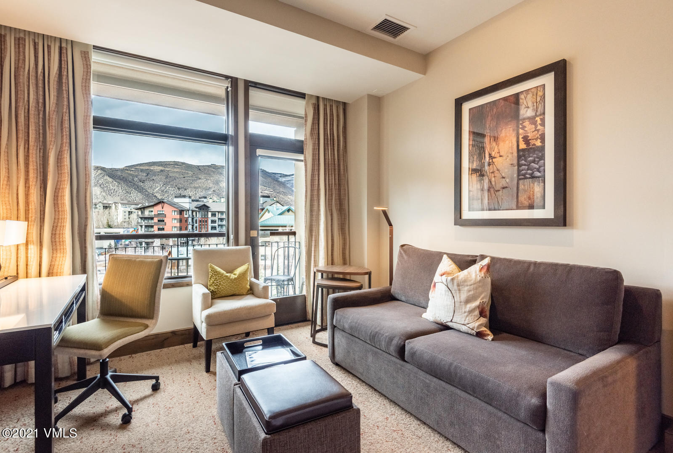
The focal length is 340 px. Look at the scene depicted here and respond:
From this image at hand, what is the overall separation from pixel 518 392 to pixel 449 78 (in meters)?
2.62

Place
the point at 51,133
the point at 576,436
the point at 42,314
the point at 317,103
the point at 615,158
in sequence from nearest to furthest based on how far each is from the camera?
the point at 576,436, the point at 42,314, the point at 615,158, the point at 51,133, the point at 317,103

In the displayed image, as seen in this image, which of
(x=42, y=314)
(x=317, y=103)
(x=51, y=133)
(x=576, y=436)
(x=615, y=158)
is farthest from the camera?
(x=317, y=103)

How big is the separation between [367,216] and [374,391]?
1.92 m

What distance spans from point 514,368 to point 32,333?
2129mm

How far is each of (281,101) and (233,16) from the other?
151 cm

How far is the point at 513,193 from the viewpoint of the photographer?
252 centimetres

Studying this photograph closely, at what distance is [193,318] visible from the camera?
3.08 metres

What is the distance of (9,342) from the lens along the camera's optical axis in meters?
1.37

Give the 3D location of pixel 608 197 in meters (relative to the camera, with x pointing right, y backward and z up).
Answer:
(1.65, -2.05, 0.18)

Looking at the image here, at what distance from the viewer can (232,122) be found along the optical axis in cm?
355

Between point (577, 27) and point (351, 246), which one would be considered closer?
point (577, 27)

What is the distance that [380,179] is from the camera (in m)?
3.89

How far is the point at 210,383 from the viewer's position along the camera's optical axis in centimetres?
250

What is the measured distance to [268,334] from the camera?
126 inches

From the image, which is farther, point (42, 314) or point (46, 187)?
point (46, 187)

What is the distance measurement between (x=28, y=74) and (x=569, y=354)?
4.12 metres

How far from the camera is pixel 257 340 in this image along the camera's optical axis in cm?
214

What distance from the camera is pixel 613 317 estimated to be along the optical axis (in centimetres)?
169

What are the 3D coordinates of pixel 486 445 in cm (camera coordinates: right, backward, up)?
(71, -159, -104)

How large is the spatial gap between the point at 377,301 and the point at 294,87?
94.5 inches

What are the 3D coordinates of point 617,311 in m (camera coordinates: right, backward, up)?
(1.41, -1.70, -0.43)

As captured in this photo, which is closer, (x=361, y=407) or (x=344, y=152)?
(x=361, y=407)
